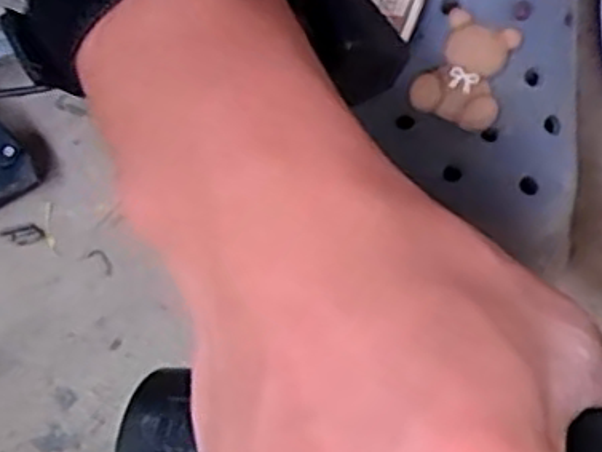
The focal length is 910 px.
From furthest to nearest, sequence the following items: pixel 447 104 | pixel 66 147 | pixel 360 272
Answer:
pixel 66 147 > pixel 447 104 > pixel 360 272

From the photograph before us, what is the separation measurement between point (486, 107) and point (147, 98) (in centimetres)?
18.9

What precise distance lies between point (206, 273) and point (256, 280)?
0.01 meters

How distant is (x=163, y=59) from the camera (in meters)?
0.20

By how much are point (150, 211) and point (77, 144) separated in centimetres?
21.0

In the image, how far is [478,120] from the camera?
0.36 metres

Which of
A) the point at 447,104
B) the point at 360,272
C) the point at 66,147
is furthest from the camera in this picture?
the point at 66,147

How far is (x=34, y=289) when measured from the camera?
1.241 ft

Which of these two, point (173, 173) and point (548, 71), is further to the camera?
point (548, 71)

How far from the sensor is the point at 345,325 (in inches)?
7.14

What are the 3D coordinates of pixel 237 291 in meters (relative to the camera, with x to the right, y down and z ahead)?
(-0.014, 0.014, 0.196)

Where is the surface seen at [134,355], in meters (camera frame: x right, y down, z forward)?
(-0.069, 0.054, 0.373)

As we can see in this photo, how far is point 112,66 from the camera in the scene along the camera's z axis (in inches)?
8.00

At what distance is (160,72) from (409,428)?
0.301 ft

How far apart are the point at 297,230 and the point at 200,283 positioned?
0.03 m

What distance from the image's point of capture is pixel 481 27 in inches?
14.06

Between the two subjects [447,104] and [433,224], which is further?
[447,104]

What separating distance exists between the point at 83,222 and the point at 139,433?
6.63 inches

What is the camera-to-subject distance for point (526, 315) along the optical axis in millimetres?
199

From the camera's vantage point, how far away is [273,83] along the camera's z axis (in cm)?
19.6

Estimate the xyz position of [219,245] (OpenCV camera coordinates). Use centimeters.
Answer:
(-1.8, 0.4, 19.7)

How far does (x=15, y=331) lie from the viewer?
1.219 ft
